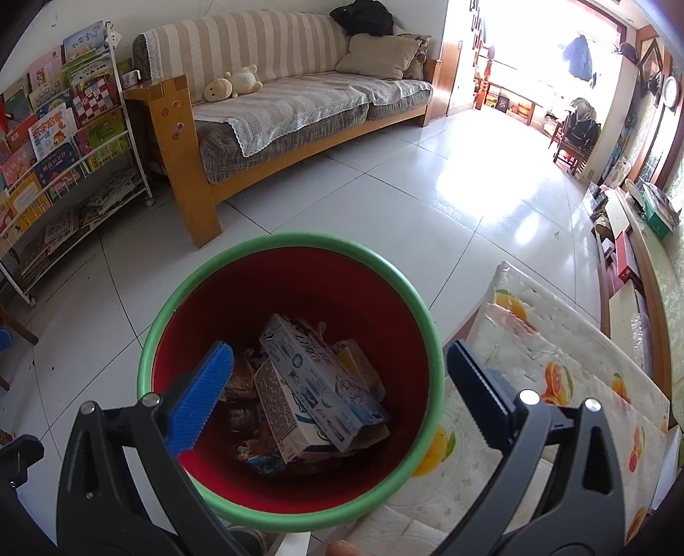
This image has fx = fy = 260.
Of the two, the wooden-framed sofa at x=291, y=102 and the counter at x=533, y=363, which is closest to the camera?
=> the counter
Figure out whether the spot at x=202, y=310 or the bucket at x=428, y=342 is nearer the camera.
=> the bucket at x=428, y=342
From this vantage point, how far off is the spot at x=183, y=338?
=> around 20.8 cm
Looking at this photo, what's the depth of the spot at x=308, y=407?
=> around 20.2 cm
How distant is the bucket at x=428, y=342 from the wooden-framed sofa at x=291, y=102?
=> around 94.3 cm
How far back from the lens is the spot at x=460, y=94?
=> around 215.6 cm
